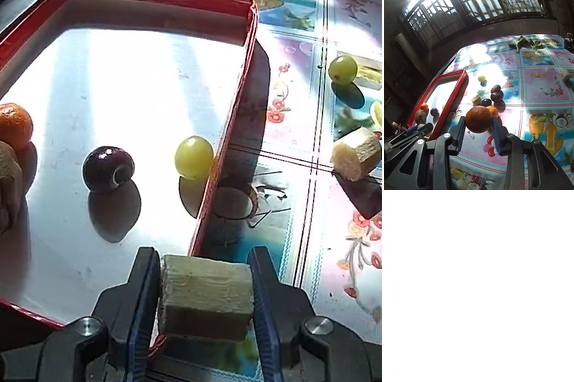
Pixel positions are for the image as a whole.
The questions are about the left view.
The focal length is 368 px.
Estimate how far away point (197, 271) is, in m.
0.107
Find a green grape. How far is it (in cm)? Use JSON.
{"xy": [342, 69], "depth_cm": 26.9}
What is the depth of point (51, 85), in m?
0.272
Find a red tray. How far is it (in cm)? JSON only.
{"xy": [229, 122], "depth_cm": 21.2}
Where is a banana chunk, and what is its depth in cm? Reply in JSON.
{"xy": [356, 153], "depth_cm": 20.7}
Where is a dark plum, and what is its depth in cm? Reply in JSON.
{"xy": [107, 168], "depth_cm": 19.7}
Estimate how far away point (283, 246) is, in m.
0.197
